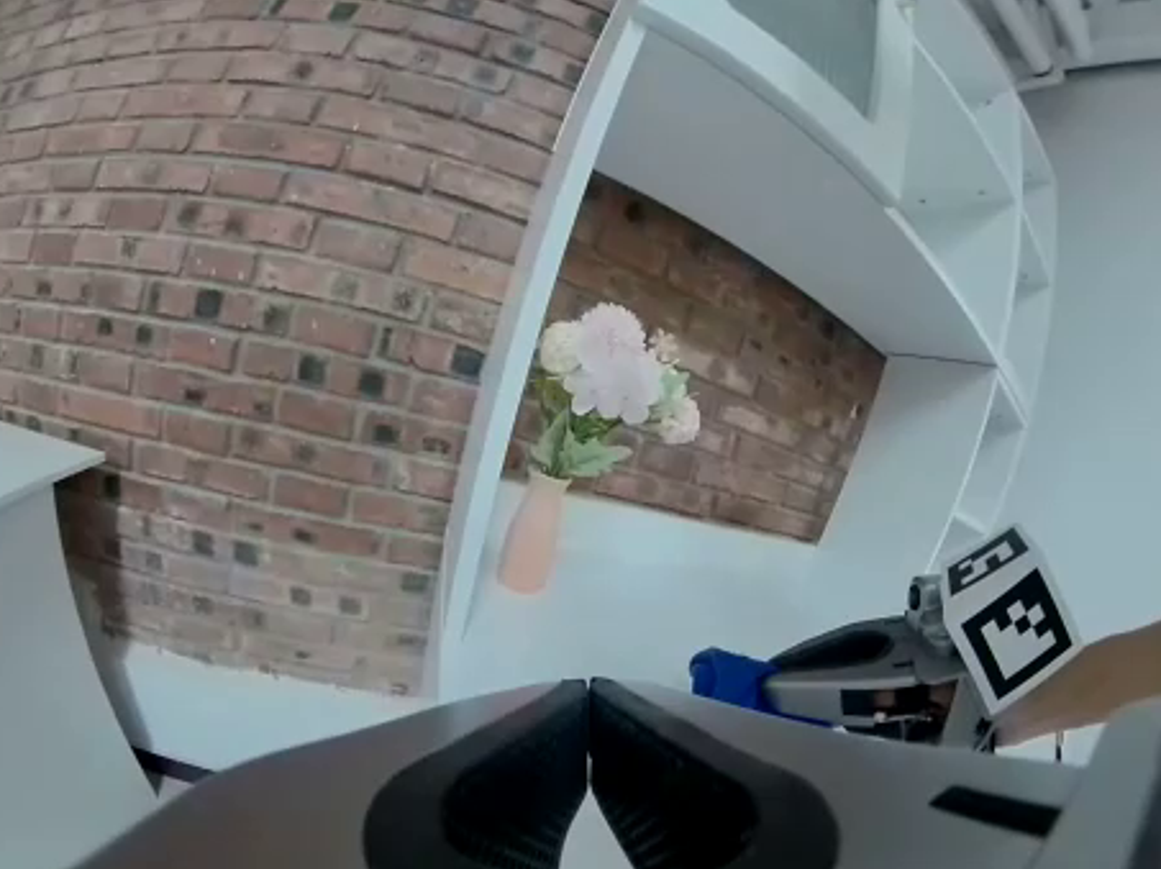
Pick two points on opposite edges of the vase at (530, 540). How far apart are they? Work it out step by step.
Real size ~ 12.5 cm
Endpoints: (520, 590), (545, 477)
Size in pixels = sqrt((545 - 520)**2 + (590 - 477)**2) = 116 px
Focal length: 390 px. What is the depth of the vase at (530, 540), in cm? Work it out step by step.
Distance from the camera = focal length * real size / size in pixels = 390 * 12.5 / 116 = 42.0 cm
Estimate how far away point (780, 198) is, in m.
0.349
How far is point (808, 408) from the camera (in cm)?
72.0
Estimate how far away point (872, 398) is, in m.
0.775
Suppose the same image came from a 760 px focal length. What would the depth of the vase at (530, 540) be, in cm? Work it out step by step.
Distance from the camera = focal length * real size / size in pixels = 760 * 12.5 / 116 = 81.9 cm
